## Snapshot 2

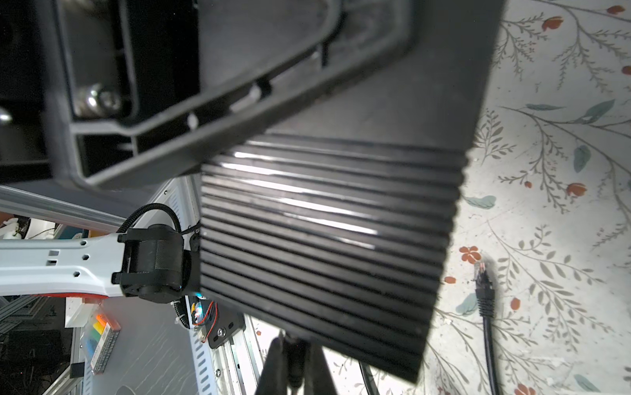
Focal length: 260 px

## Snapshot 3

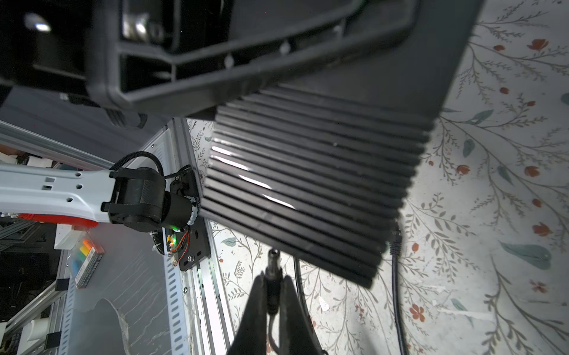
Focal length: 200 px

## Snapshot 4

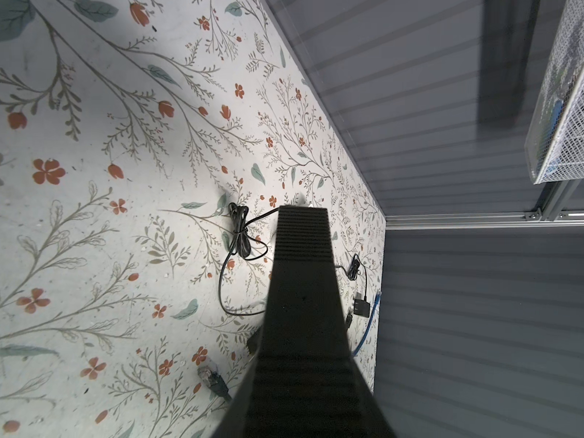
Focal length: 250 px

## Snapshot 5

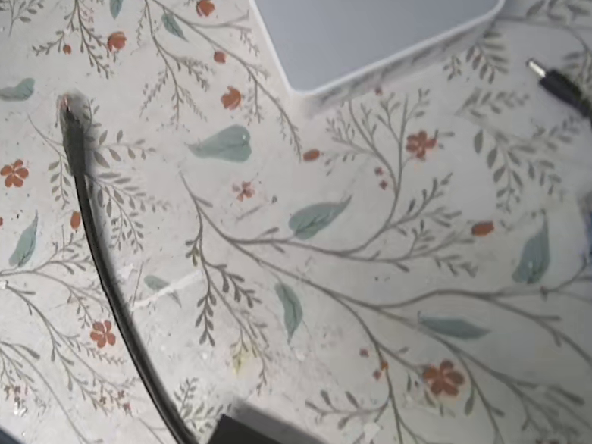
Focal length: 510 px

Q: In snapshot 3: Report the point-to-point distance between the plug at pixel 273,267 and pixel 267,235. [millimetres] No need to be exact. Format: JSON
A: {"result_mm": 25}
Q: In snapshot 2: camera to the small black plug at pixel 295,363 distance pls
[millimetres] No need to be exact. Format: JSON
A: {"result_mm": 83}
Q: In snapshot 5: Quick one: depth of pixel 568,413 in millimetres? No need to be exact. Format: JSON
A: {"result_mm": 255}
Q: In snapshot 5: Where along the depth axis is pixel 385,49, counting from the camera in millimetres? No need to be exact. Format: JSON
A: {"result_mm": 274}
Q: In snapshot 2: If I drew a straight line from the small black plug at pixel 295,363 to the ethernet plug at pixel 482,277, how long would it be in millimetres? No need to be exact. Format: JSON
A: {"result_mm": 220}
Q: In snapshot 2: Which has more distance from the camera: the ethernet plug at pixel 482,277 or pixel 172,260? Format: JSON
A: {"result": "pixel 172,260"}
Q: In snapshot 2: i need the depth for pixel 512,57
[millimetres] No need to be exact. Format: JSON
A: {"result_mm": 296}
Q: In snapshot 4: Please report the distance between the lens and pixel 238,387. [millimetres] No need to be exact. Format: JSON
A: {"result_mm": 74}
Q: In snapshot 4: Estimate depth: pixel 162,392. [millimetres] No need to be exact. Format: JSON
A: {"result_mm": 229}
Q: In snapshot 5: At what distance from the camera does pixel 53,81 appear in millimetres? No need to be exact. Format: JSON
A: {"result_mm": 287}
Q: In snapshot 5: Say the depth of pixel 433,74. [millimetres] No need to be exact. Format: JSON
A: {"result_mm": 297}
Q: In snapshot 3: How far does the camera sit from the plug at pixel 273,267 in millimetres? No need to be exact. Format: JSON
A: {"result_mm": 85}
